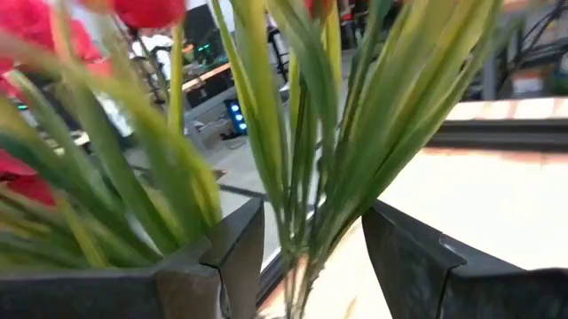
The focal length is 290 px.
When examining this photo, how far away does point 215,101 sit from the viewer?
3343mm

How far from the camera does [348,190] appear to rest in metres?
0.093

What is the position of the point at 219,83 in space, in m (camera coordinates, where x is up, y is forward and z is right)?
(0.934, 3.404, -0.796)

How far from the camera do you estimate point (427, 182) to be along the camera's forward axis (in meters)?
0.449

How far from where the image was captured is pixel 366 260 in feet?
1.191

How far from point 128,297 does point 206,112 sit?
3518mm

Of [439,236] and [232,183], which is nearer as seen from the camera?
[439,236]

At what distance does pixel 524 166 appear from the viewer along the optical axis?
407mm

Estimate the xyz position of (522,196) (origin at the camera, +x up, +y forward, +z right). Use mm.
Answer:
(-43, 364, 301)

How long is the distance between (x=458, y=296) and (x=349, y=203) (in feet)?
0.141

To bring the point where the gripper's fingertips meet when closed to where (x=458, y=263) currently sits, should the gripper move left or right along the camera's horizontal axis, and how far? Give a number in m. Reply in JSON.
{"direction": "right", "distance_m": 0.026}

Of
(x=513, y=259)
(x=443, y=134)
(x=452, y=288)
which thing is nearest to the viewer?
(x=452, y=288)

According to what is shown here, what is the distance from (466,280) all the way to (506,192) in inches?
16.37

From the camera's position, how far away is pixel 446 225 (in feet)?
1.201

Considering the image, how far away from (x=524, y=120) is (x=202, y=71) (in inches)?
131.73

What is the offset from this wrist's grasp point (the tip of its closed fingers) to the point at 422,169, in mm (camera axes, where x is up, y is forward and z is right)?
(7, 369, 216)

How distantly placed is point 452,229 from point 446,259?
34.9 centimetres

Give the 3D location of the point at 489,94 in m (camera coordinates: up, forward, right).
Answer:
(0.380, 1.587, 1.129)

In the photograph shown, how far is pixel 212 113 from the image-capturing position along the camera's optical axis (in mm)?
3483

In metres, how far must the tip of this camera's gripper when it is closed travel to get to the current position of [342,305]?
0.261

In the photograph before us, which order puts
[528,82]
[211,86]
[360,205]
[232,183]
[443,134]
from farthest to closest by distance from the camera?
[211,86] → [232,183] → [528,82] → [443,134] → [360,205]

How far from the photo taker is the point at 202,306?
0.164 feet

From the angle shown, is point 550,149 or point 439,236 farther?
point 550,149

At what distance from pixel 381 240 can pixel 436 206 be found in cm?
36.3

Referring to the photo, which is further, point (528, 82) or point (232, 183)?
point (232, 183)

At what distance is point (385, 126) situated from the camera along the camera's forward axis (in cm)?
8.8

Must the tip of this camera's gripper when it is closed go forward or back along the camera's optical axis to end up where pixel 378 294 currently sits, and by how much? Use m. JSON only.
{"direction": "forward", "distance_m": 0.208}
